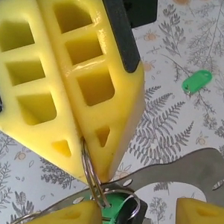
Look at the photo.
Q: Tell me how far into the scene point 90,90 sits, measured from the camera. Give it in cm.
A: 9.5cm.
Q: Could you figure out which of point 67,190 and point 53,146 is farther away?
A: Point 67,190.
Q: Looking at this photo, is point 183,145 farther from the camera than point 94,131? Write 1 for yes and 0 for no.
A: 1
